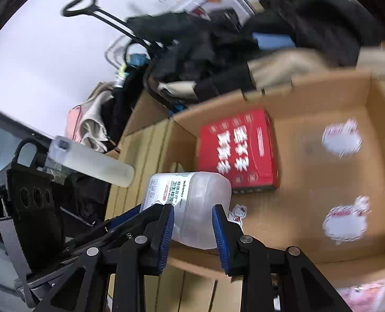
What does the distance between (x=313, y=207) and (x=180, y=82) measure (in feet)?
1.42

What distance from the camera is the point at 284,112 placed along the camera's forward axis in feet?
0.64

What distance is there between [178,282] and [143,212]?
0.622 feet

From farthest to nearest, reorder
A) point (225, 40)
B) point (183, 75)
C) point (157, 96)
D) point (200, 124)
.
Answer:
point (157, 96) > point (183, 75) > point (225, 40) > point (200, 124)

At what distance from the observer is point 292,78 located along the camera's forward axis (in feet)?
0.49

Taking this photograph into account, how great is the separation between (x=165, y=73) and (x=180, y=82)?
0.165ft

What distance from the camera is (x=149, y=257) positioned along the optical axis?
6.5cm

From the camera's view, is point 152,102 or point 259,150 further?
point 152,102

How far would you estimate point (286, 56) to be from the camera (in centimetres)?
22.4

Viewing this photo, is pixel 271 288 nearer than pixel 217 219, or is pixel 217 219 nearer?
pixel 271 288

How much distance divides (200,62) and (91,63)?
0.91m

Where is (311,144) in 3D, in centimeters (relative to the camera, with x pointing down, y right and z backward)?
(-1.7, 15.4, -17.0)

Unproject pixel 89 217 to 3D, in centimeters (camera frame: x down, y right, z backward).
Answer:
(30.5, -52.1, -66.1)

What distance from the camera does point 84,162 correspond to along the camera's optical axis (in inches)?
12.01

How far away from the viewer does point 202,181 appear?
12.1 cm

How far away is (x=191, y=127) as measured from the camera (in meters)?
0.27

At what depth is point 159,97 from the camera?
0.49 m
